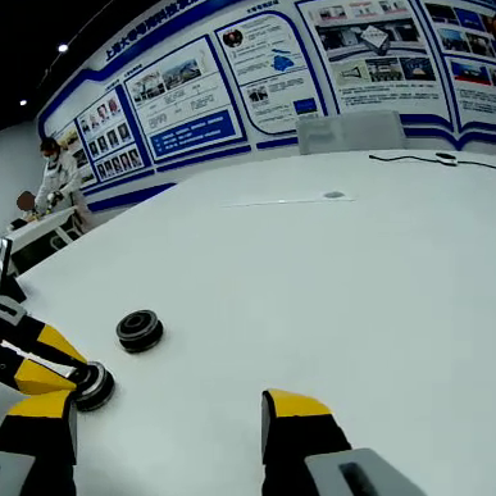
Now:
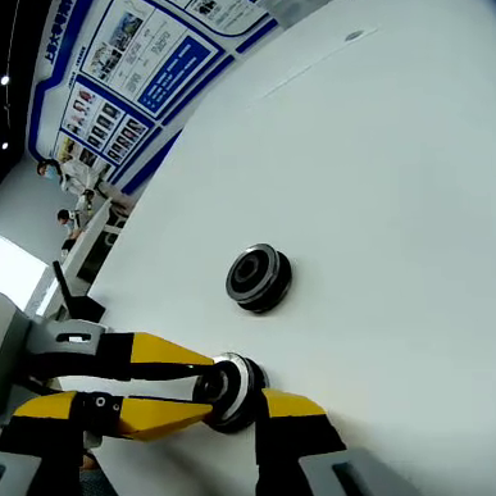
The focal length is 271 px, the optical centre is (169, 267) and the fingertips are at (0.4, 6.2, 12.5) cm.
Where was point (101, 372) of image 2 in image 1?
[14, 339]
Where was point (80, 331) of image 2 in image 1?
[10, 306]
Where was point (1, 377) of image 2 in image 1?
out of view
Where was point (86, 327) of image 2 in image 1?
[15, 306]
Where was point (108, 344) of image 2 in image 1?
[26, 323]
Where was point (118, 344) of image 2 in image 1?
[33, 326]
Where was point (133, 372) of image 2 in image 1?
[35, 348]
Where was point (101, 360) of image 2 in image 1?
[17, 331]
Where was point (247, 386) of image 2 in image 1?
[99, 384]
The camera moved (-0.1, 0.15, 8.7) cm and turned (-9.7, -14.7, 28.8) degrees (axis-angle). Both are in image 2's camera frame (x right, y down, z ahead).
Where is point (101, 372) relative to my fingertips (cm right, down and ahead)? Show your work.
In image 1: (14, 339)
Lens distortion: too large to triangulate
Depth by eye ~ 15.6 cm
Right of the camera ~ -4.2 cm
Down from the camera ~ 6.5 cm
Offset = (right, down, depth) - fingertips = (-4.2, 6.5, 15.6) - (0.4, 6.2, 12.5) = (-4.6, 0.3, 3.1) cm
Between the fingers? no
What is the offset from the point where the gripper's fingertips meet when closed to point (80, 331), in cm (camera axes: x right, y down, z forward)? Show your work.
In image 1: (10, 306)
Lens distortion: too large to triangulate
Depth by eye ~ 16.4 cm
Right of the camera ~ -5.7 cm
Down from the camera ~ 4.1 cm
Offset = (right, down, depth) - fingertips = (-5.7, 4.1, 16.4) - (0.4, 6.2, 12.5) = (-6.1, -2.1, 3.9) cm
Between the fingers? no
